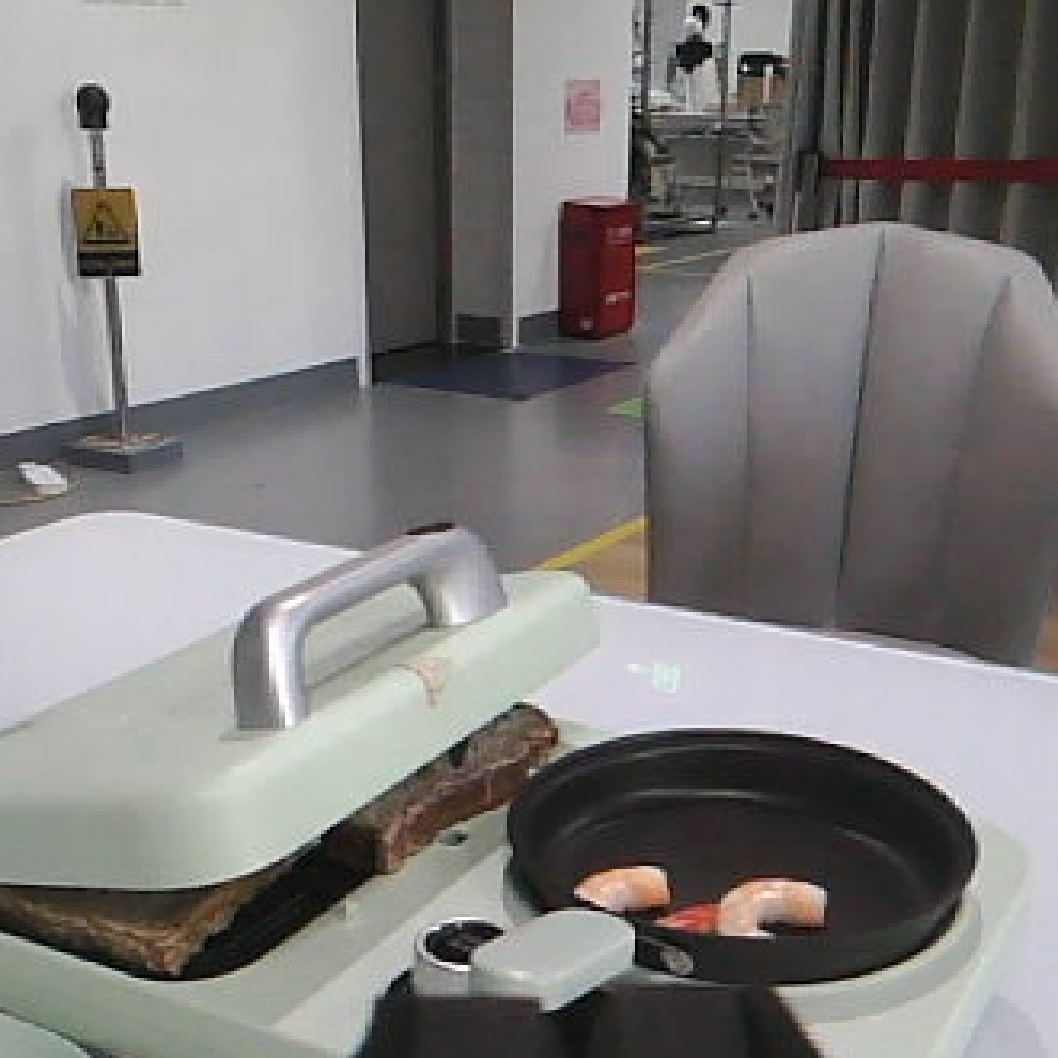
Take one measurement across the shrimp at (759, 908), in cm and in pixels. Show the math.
Real size ~ 3.5 cm
Opposite edges: (719, 908), (825, 908)
Apparent size = 825 - 719 = 106 px
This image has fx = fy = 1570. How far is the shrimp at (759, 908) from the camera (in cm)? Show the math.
Distance = focal length * real size / apparent size = 1570 * 3.5 / 106 = 51.8 cm
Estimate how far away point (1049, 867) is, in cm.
69.9
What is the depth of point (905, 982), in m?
0.49
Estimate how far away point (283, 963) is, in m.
0.50
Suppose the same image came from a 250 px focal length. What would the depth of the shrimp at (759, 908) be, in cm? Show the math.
Distance = focal length * real size / apparent size = 250 * 3.5 / 106 = 8.3 cm
